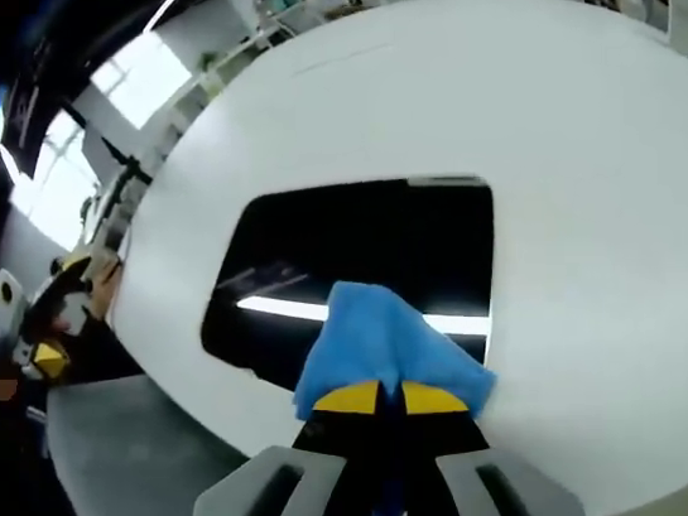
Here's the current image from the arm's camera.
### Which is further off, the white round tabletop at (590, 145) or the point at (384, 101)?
the point at (384, 101)

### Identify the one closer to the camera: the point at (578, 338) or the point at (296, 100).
the point at (578, 338)

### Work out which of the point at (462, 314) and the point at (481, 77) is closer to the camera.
the point at (462, 314)

